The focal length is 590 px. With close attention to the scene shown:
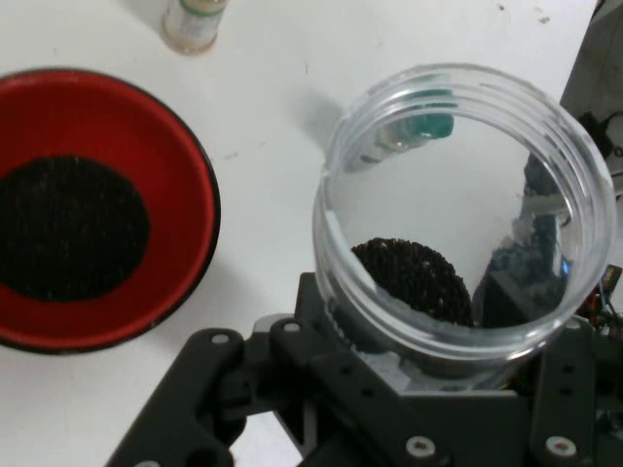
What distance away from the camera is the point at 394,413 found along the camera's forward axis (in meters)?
0.101

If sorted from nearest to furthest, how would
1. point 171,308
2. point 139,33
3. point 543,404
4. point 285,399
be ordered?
point 543,404, point 285,399, point 171,308, point 139,33

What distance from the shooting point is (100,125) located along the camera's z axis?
1.167 ft

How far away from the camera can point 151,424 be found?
0.347ft

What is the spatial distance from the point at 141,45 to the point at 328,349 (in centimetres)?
34.0

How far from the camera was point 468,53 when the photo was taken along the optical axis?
504mm

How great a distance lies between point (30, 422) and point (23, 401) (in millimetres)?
13

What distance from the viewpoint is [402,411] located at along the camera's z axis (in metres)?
0.101

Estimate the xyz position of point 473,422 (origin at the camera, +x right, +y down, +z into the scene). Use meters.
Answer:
(0.030, 0.035, 0.109)

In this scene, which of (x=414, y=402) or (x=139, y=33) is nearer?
(x=414, y=402)

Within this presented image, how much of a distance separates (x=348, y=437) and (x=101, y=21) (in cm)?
37.6

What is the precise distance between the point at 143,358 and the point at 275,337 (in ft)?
0.849

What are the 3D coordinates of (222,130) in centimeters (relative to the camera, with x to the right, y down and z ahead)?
(-6.3, -7.2, 41.6)

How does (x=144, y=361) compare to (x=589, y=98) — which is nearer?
(x=144, y=361)

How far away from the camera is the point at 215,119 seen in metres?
0.416

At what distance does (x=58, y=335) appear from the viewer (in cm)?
30.7

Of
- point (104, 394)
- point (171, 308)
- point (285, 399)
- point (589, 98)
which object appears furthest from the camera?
point (589, 98)

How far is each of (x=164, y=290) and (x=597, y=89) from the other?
4.184 feet

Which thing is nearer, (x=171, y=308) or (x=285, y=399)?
(x=285, y=399)

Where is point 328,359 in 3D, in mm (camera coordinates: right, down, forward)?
(3, 25, 118)

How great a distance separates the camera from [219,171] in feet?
1.344

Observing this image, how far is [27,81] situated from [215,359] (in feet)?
0.828

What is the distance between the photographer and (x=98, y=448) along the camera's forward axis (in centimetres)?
35.3
